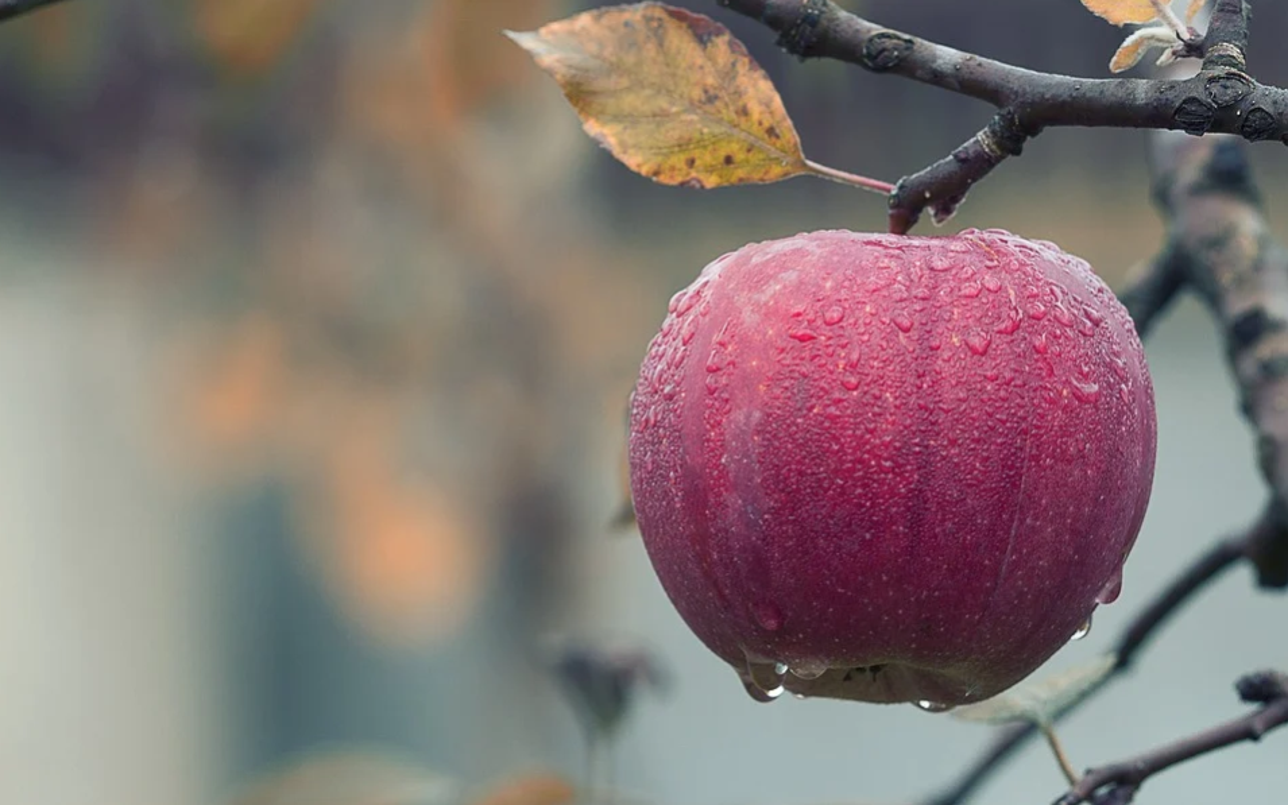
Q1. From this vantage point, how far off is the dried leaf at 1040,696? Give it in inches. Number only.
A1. 16.0

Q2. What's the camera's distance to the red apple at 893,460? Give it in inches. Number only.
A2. 12.6

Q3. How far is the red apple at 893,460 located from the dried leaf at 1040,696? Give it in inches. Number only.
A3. 4.0

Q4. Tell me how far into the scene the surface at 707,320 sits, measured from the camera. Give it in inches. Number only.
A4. 13.2

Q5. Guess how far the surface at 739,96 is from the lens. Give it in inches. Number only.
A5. 13.4

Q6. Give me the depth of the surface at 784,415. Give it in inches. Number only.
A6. 12.7

